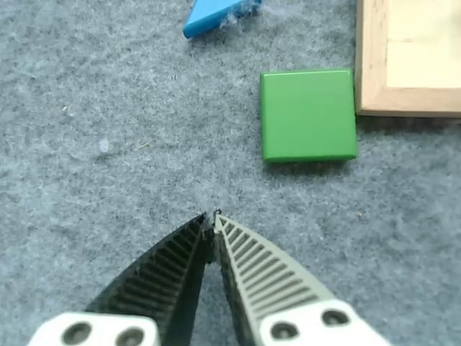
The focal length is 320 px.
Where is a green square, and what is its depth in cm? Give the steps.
Position in the image: (309, 114)
Opposite edges: (261, 118), (355, 113)
Size in the image = sqrt((355 - 261)**2 + (118 - 113)**2) = 94 px
Real size ~ 3.5 cm
Depth = focal length * real size / size in the image = 320 * 3.5 / 94 = 11.9 cm
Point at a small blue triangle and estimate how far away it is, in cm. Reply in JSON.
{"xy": [212, 13], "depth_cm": 13.0}
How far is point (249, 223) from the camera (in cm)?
13.3
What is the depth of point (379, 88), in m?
0.123
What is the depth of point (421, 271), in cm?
12.7
